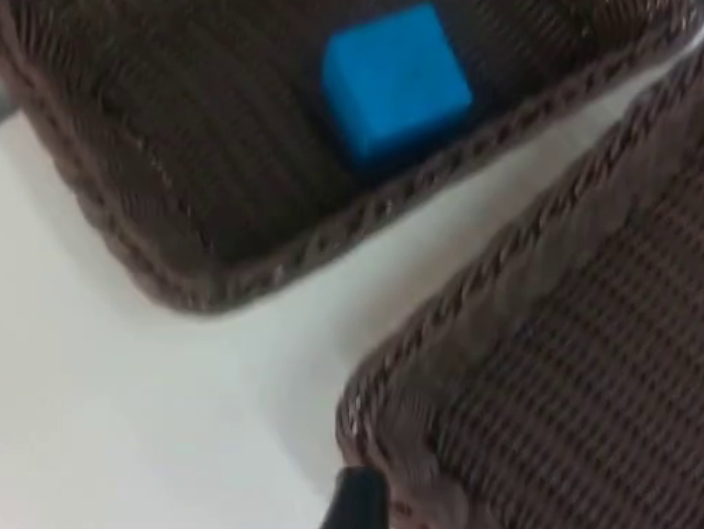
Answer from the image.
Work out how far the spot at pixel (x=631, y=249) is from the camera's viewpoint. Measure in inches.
16.4 in
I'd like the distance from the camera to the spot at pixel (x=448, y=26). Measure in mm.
442 mm
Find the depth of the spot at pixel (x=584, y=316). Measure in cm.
40.5 cm
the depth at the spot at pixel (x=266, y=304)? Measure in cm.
41.3 cm
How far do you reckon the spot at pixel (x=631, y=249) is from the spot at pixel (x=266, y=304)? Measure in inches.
6.9 in
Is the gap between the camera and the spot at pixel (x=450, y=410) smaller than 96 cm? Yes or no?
yes
